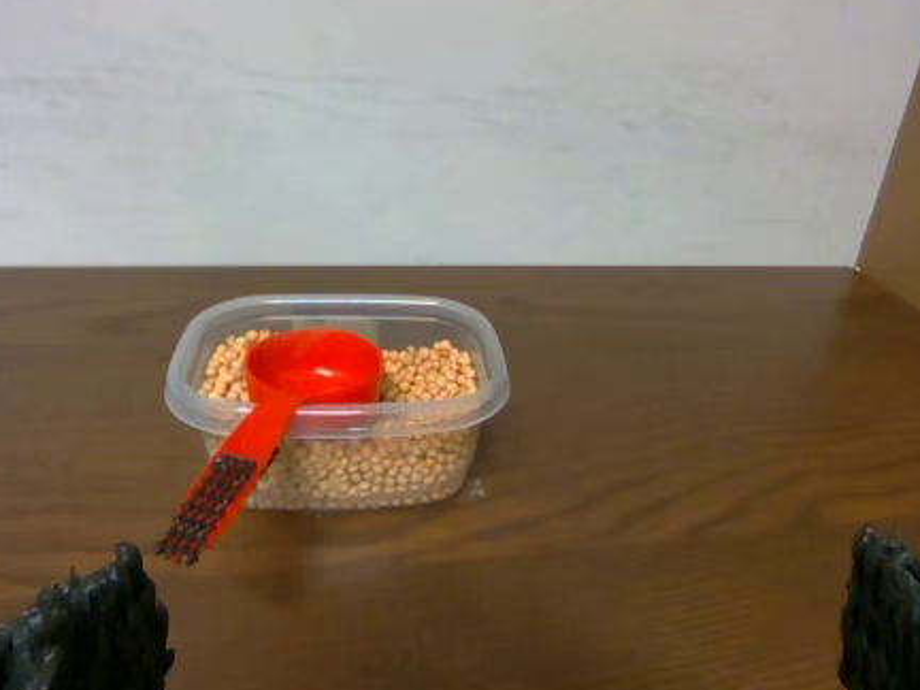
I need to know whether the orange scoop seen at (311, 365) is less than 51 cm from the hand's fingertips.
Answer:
Yep
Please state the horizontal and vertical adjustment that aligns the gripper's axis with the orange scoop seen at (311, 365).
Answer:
Left by 8.9 cm and down by 7.1 cm
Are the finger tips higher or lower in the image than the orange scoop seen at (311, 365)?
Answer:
Lower
